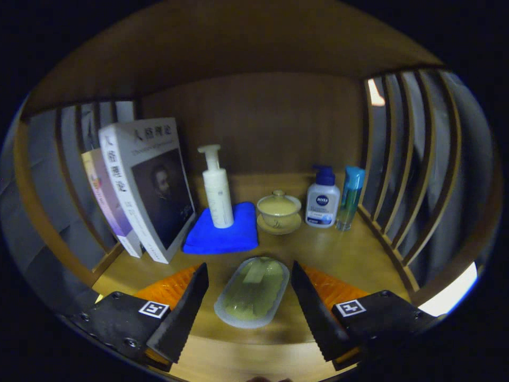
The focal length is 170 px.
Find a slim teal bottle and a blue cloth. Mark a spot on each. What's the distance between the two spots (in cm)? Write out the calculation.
Slim teal bottle: pixel (355, 173), depth ≈ 24.8 cm
Blue cloth: pixel (211, 240), depth ≈ 28.6 cm
Difference across the image ≈ 27.3 cm
Depth difference = 28.6 − 24.8 = 3.8 cm
Distance = √(difference across the image² + depth difference²) = √(27.3² + 3.8²) = 27.6 cm
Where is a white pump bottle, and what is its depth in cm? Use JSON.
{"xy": [216, 183], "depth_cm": 29.3}
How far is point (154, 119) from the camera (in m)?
0.220
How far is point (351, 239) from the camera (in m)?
0.281
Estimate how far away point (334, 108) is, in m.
0.284
